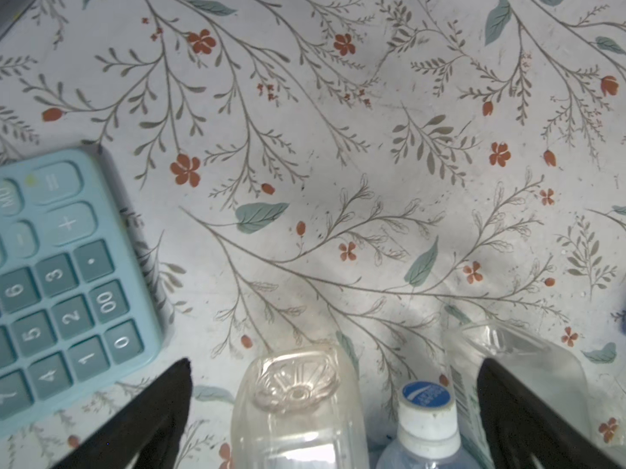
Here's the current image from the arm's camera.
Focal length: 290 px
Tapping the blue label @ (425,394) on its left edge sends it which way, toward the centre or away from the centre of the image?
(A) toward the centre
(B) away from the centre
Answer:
B
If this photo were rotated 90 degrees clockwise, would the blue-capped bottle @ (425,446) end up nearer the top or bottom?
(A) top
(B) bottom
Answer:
B
